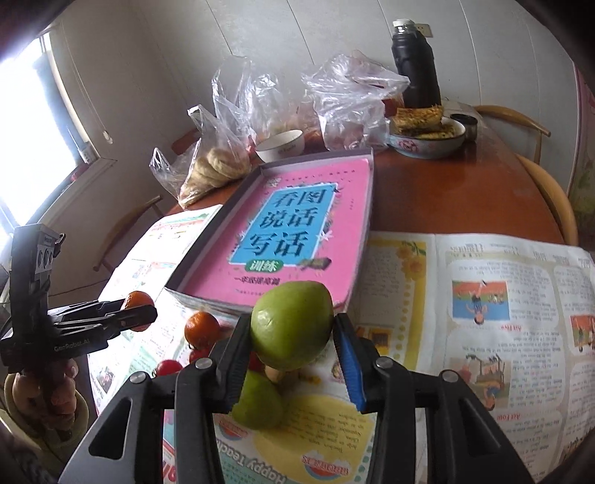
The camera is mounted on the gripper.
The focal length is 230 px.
The width across the green fruit at (292, 316) works out to 4 cm.
Seen from the camera, of the white bowl at (409, 146) and the green fruit at (292, 316) the further one is the white bowl.
